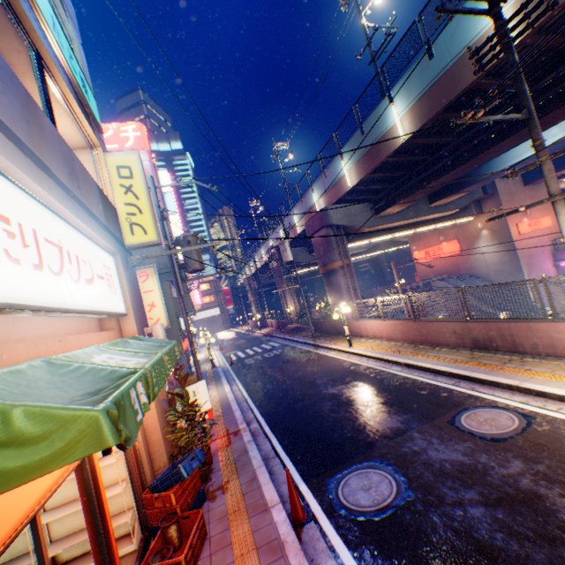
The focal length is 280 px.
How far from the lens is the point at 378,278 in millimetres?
66312

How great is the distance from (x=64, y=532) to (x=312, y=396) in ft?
23.7

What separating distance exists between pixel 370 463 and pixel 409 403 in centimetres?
268

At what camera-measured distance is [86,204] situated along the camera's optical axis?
15.2 ft

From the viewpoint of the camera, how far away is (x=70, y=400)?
1.95m

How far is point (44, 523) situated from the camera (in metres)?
4.58

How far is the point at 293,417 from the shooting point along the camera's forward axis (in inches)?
352

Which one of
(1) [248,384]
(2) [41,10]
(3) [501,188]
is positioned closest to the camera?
(2) [41,10]

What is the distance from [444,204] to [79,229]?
2681cm

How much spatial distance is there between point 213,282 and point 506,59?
6244cm

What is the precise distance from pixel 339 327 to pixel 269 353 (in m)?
5.55

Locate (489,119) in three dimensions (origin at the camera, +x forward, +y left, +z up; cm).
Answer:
(614, -450, 354)

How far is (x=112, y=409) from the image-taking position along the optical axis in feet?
5.00

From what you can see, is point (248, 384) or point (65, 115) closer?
point (65, 115)

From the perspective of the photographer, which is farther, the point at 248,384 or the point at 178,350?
the point at 248,384

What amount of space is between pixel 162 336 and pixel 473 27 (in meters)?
14.2

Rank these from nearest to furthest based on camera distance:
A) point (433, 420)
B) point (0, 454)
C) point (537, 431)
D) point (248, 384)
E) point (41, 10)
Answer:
point (0, 454), point (41, 10), point (537, 431), point (433, 420), point (248, 384)

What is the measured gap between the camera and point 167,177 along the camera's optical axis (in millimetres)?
42094

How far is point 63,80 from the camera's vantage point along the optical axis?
16.9 ft

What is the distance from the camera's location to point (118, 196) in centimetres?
721

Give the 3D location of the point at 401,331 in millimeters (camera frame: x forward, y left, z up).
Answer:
(13500, -5674, -2341)

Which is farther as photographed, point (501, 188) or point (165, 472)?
point (501, 188)

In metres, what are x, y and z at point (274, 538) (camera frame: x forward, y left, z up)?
(4.33, 0.12, -3.92)
